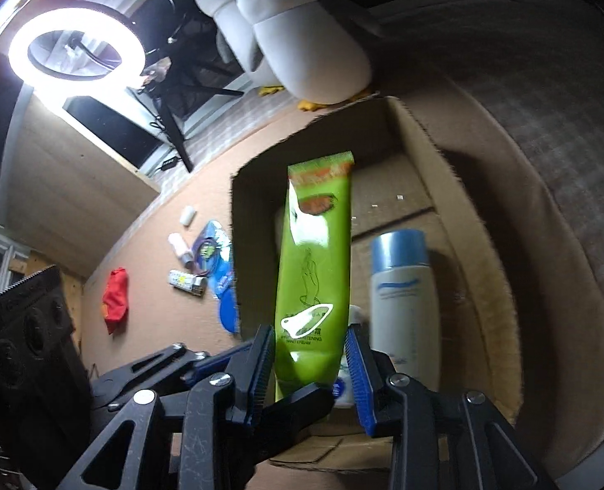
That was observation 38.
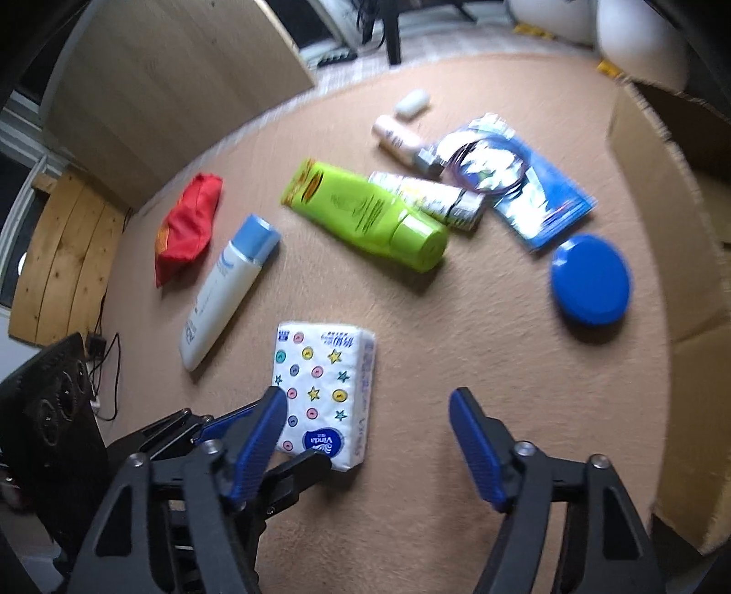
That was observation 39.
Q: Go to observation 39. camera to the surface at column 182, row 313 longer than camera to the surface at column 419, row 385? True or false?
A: true
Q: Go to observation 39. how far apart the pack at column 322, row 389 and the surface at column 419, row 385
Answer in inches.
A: 2.0 in
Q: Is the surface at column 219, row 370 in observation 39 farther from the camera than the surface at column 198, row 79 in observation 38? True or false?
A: false
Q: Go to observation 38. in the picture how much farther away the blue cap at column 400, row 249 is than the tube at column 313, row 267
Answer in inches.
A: 1.7 in
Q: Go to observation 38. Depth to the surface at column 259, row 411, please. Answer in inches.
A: 2.8 in
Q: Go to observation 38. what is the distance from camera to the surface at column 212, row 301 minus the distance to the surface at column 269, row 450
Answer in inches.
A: 9.0 in
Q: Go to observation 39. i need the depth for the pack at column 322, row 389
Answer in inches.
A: 5.5 in
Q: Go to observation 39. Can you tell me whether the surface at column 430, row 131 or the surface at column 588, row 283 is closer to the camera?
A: the surface at column 588, row 283
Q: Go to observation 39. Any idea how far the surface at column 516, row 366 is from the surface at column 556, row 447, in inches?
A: 2.0 in
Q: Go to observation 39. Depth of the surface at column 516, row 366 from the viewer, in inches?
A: 5.1 in
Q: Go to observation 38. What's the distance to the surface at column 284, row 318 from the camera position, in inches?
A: 5.1 in
